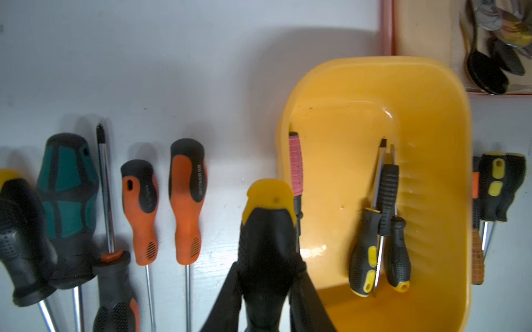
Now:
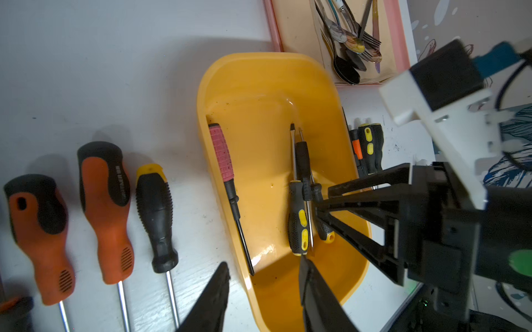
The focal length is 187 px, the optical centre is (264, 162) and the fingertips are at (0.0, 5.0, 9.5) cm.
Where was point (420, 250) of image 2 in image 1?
out of view
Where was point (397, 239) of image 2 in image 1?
out of view
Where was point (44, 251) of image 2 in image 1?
[140, 225]
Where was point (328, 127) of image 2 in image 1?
[438, 153]
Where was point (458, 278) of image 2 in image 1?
out of view
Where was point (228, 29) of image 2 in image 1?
[328, 18]
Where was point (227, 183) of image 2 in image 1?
[295, 198]
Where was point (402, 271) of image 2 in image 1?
out of view
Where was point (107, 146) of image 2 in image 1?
[193, 145]
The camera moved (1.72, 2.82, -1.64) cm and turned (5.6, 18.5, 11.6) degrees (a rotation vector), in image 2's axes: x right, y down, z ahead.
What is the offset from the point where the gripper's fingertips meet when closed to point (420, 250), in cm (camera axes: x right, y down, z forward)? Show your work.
In image 1: out of view, so can't triangulate
Depth ~ 11.2 cm
Right of the camera ~ 9.4 cm
Down from the camera ~ 4.9 cm
Offset = (right, down, depth) - fingertips = (9.4, 4.9, 11.2) - (0.0, 5.0, 9.5) = (9.4, -0.1, 1.7) cm
Between the fingers? no
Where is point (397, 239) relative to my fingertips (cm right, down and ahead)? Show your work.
In image 1: out of view, so can't triangulate
Depth ~ 11.5 cm
Right of the camera ~ 8.2 cm
Down from the camera ~ 4.4 cm
Offset = (right, down, depth) - fingertips = (8.2, 4.4, 11.5) - (0.0, 5.0, 9.5) = (8.2, -0.6, 2.0) cm
Between the fingers? no
